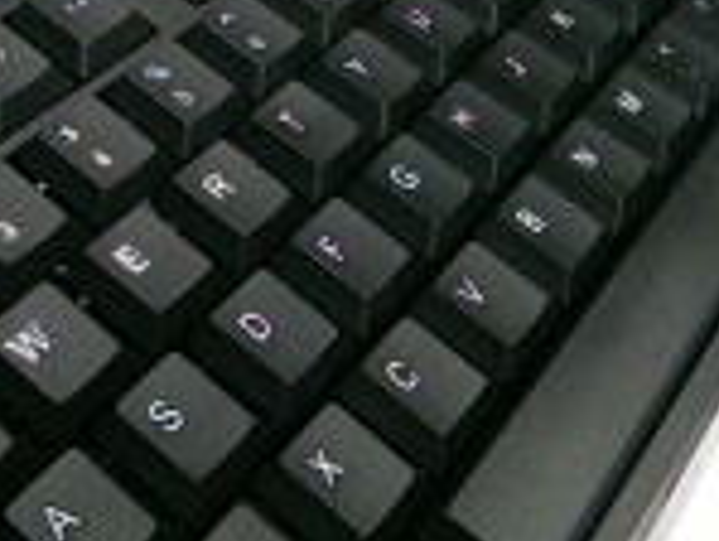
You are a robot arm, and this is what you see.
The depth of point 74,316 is 13 cm.
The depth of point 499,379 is 15 cm.
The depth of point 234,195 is 15 cm.
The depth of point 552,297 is 16 cm.
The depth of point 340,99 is 17 cm.
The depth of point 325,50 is 18 cm.
